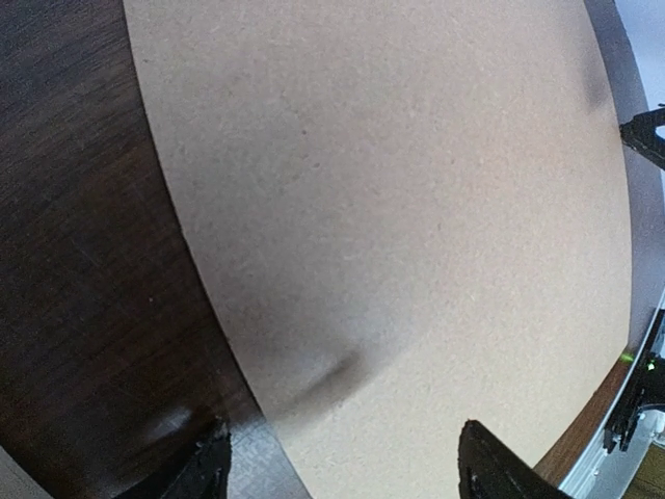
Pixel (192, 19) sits 8 centimetres from the camera.
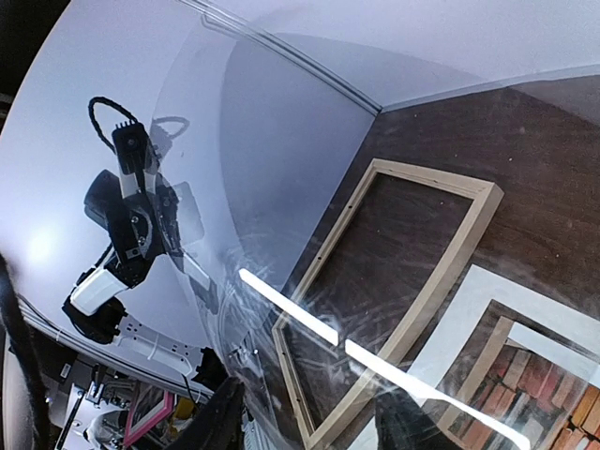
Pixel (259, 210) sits 83 centimetres from the camera.
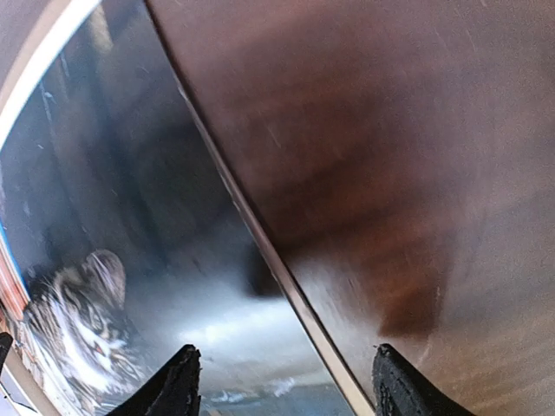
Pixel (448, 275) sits 9 centimetres from the camera.
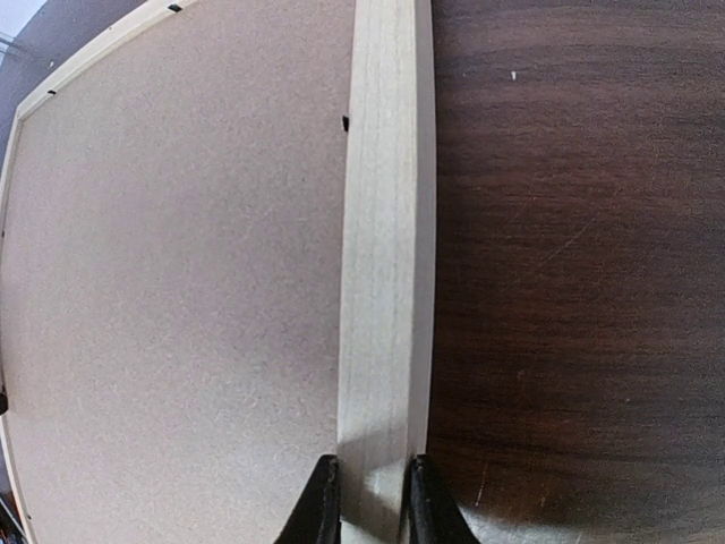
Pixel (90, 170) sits 17 centimetres from the camera.
